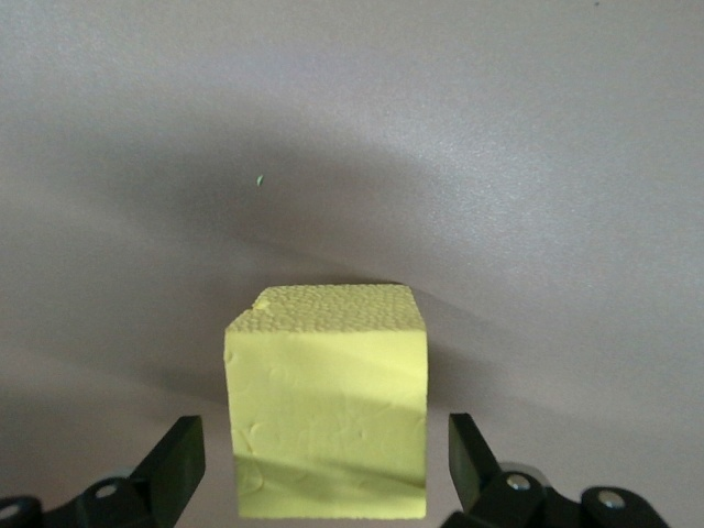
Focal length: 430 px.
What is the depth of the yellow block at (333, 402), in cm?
12.4
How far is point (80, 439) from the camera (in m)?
0.19
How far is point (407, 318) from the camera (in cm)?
12.7
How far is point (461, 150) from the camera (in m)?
0.16
